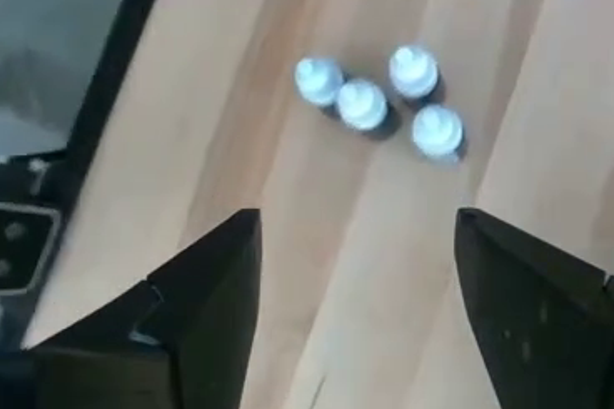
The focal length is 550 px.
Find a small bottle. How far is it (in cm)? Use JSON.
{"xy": [437, 122], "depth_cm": 19.3}
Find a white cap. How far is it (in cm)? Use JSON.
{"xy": [414, 67], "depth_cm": 19.2}
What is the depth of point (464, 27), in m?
0.233
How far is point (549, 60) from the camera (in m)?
0.219
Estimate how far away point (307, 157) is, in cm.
24.5
